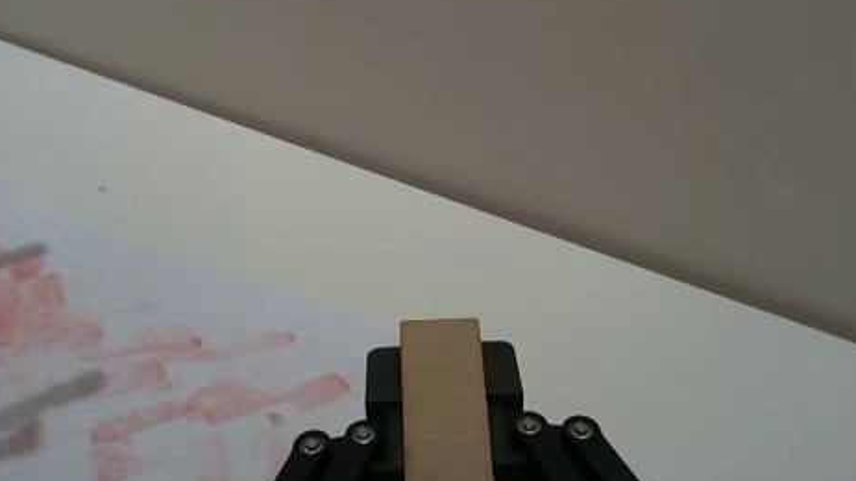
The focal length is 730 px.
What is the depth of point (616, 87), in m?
0.32
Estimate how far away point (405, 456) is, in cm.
13.8
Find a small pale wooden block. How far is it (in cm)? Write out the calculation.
Pixel: (446, 411)
Edges: (403, 419), (486, 416)
Apparent span = sqrt((486 - 403)**2 + (419 - 416)**2) = 83 px
True span ~ 1.6 cm
Distance from the camera = focal length * true span / apparent span = 730 * 1.6 / 83 = 14.1 cm
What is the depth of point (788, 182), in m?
0.32
